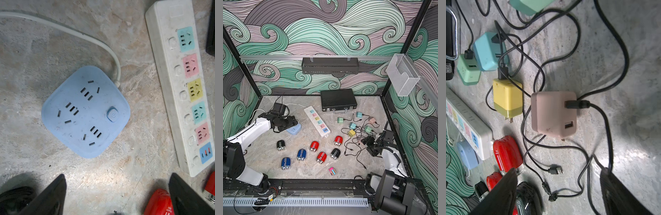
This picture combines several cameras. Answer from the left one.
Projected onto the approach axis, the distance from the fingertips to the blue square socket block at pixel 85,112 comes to 7.6 centimetres.
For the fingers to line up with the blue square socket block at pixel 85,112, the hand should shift 4.2 centimetres to the left.
